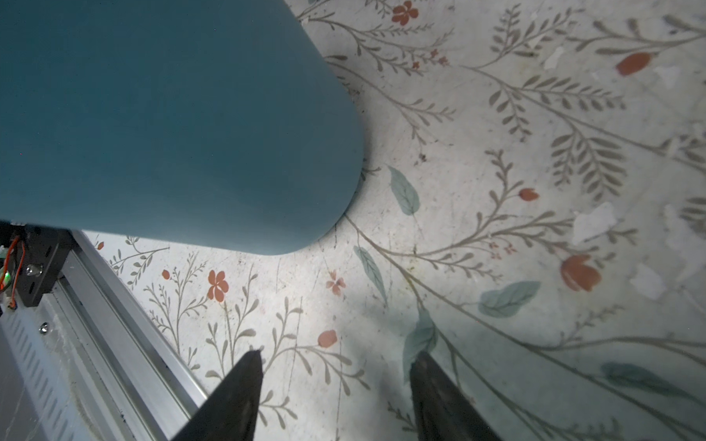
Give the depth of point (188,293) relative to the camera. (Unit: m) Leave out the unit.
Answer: 0.168
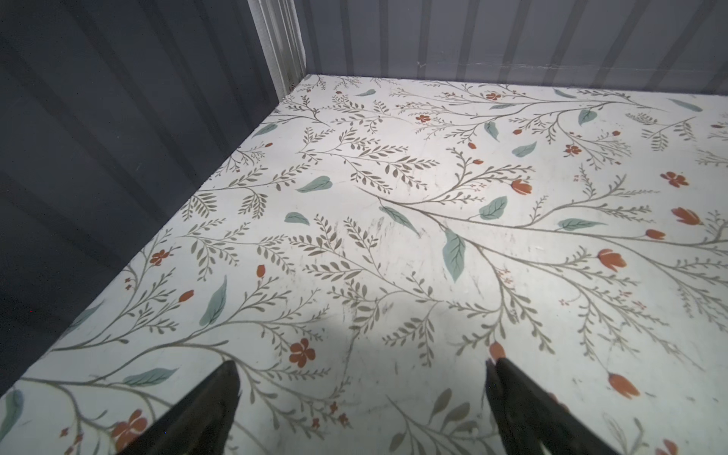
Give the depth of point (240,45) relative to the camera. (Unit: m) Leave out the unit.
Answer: 0.340
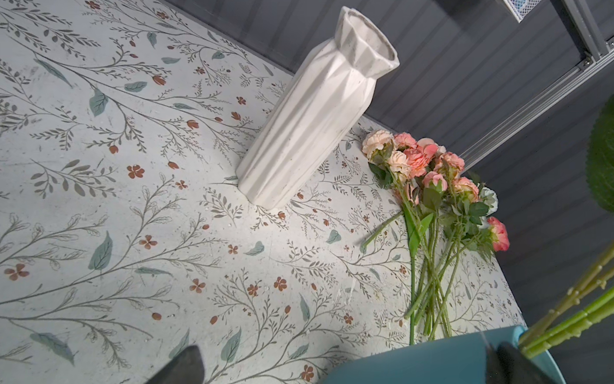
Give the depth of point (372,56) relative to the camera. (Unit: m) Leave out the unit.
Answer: 0.254
